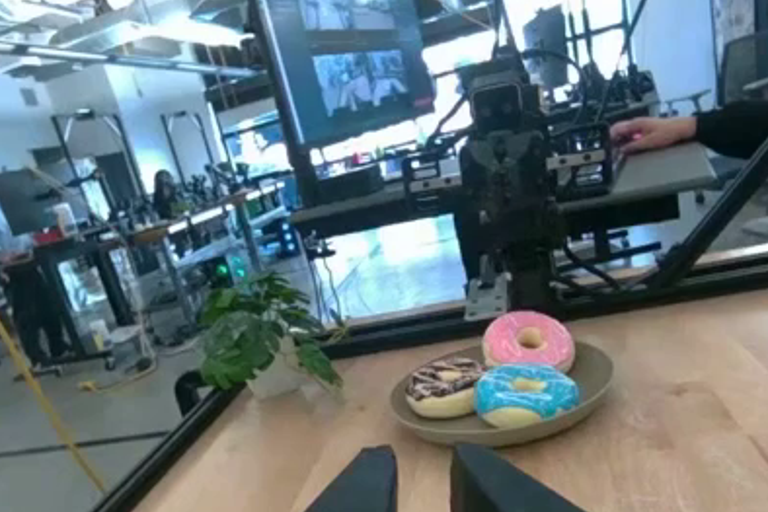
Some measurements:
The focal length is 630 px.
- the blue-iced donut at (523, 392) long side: 8.0 cm.
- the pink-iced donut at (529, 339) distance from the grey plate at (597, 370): 6.5 cm.
